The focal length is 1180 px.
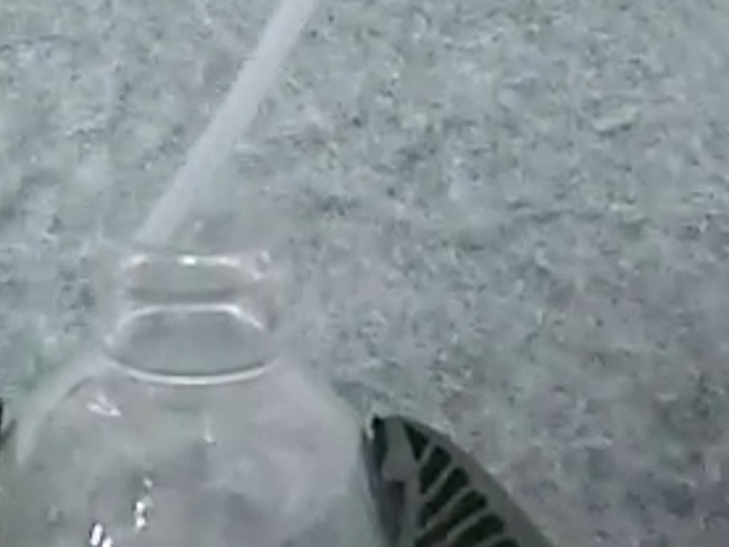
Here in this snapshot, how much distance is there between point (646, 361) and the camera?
0.938ft

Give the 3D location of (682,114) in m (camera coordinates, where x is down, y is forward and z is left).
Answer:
(-0.044, 0.333, -0.086)

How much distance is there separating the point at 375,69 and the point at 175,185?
0.226 ft

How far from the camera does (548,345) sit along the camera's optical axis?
11.06 inches

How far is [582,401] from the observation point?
27.5cm

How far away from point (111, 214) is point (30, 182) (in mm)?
21

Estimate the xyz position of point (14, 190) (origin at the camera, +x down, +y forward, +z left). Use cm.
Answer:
(-1.9, 26.5, 8.0)

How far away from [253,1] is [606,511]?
15.7 centimetres

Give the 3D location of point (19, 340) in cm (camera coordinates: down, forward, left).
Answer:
(1.4, 24.6, 7.3)

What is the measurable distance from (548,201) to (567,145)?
20 mm

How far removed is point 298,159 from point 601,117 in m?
0.088

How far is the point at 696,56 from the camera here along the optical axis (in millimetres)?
348

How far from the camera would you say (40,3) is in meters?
0.297

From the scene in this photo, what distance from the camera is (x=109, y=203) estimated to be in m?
0.269

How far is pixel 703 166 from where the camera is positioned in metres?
0.325

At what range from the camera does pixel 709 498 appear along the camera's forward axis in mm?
270

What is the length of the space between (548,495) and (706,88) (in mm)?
141

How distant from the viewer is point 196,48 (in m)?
0.301
